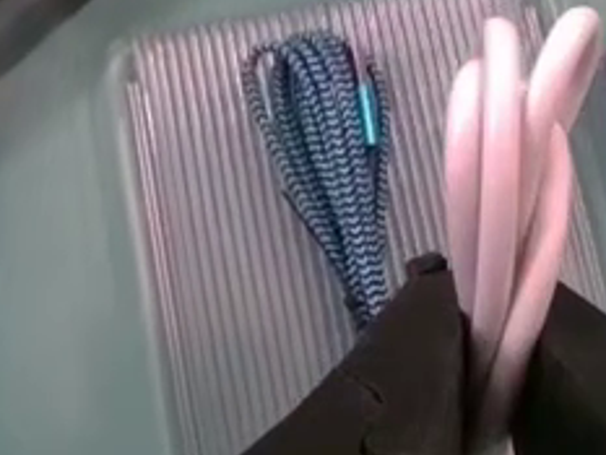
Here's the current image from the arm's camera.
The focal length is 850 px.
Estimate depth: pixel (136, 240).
About 239 mm.
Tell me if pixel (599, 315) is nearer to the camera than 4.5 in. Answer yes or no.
Yes.
